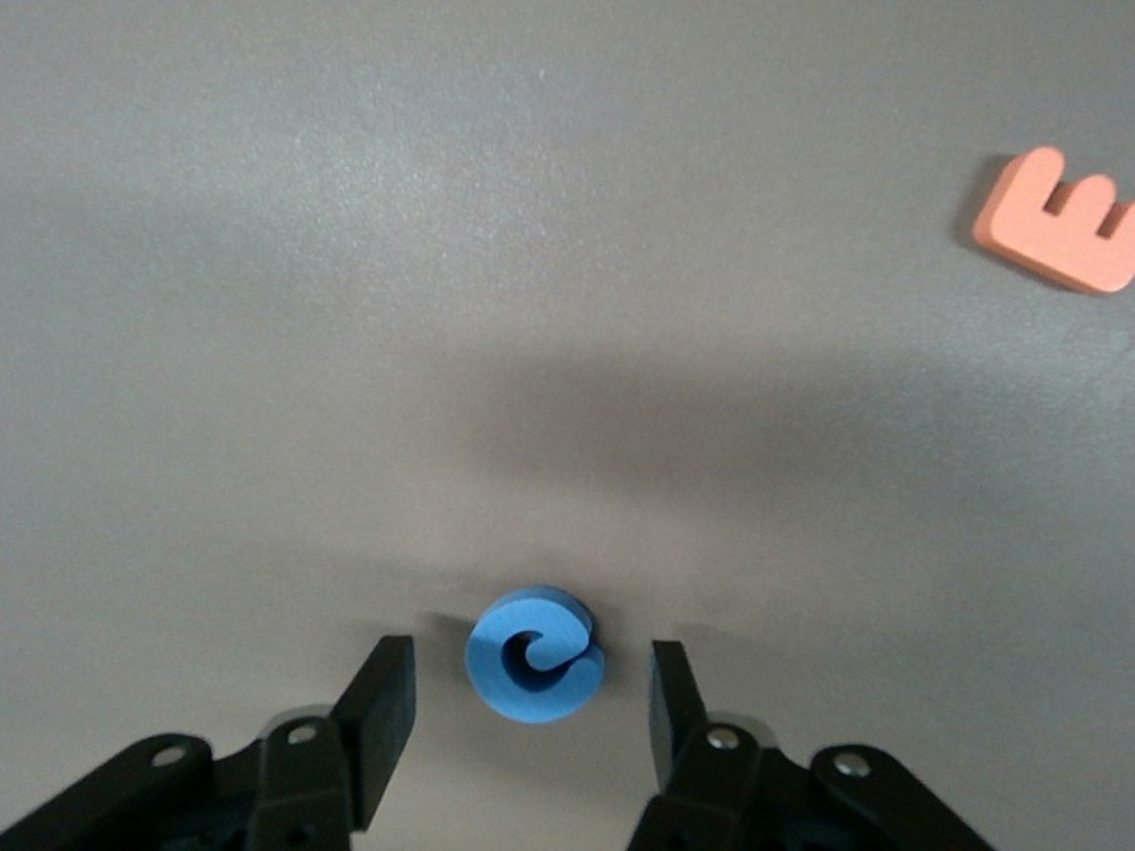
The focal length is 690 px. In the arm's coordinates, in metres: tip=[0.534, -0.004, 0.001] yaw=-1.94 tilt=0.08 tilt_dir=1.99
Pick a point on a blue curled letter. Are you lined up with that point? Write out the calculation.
Blue curled letter: pixel (531, 655)
Going straight down, the gripper lands at: (529, 692)
Offset right in the picture ≈ 0.000 m
Offset up in the picture ≈ 0.010 m
Picture right, in the arm's axes = (cos(yaw), sin(yaw)) = (cos(-1.94), sin(-1.94)) = (-0.361, -0.933)
Picture up, in the arm's axes = (-sin(yaw), cos(yaw)) = (0.933, -0.361)
Move = offset right × picture right + offset up × picture up = 0.000 × (-0.361, -0.933) + 0.010 × (0.933, -0.361) = (0.009, -0.004) m
New position = tip + move = (0.534, -0.004) + (0.009, -0.004) = (0.543, -0.008) m
Length of the move = √(0.009² + (-0.004)²) = 0.010 m
Lined up (within 0.02 m)? 0.010 < 0.02, so yes
